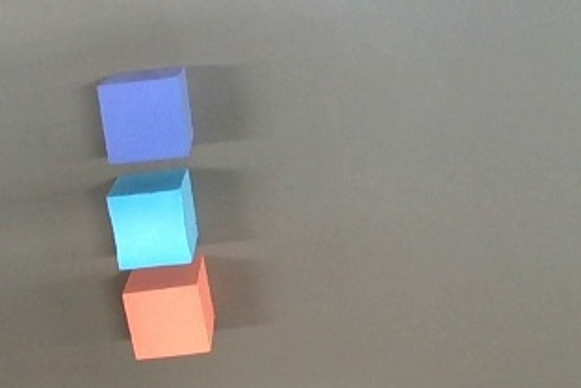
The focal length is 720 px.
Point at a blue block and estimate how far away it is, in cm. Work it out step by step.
Location: (151, 206)
Endpoints: (112, 225), (193, 215)
Apparent size = √((193 − 112)² + (225 − 215)²) = 82 px
Real size ≈ 6.3 cm
Depth = focal length × real size / apparent size = 720 × 6.3 / 82 = 55.3 cm
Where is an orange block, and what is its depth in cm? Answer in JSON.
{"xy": [167, 299], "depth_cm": 57.8}
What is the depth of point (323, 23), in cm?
56.2
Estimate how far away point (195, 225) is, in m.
0.600
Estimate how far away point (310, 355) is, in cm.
64.4
